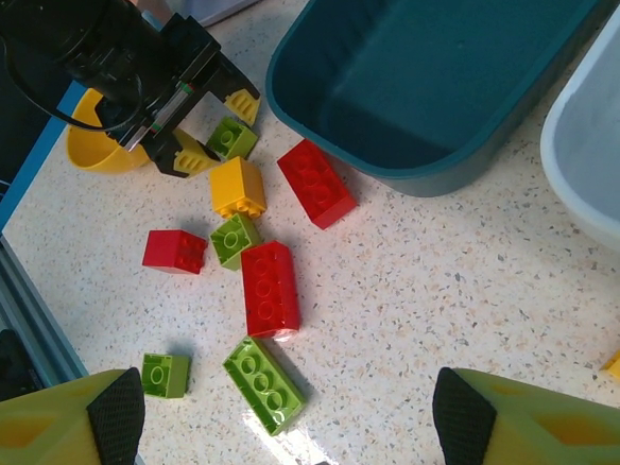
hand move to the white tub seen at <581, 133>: right: 15.7 centimetres, up: 2.5 centimetres, forward: 15.2 centimetres
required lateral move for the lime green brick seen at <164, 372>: left
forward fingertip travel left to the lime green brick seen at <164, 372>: 17.1 centimetres
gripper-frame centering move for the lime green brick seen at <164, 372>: left: 9.3 centimetres, down: 16.3 centimetres
